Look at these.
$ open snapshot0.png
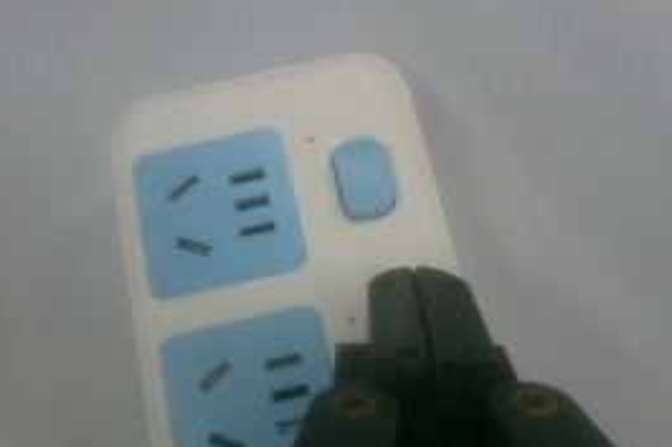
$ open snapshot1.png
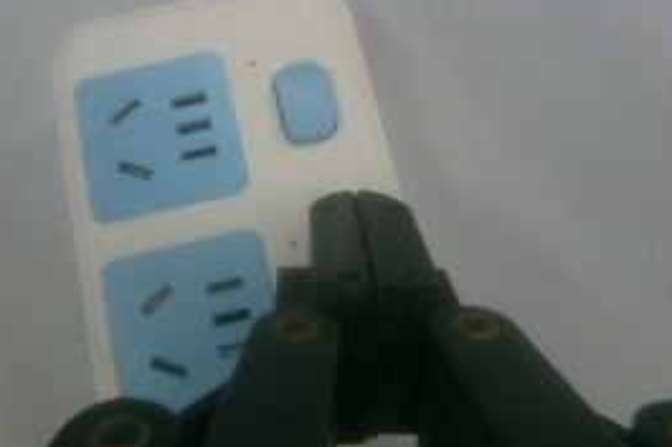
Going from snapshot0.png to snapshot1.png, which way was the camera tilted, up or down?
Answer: down
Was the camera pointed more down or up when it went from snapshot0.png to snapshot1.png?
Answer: down
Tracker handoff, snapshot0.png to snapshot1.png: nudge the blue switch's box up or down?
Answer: up
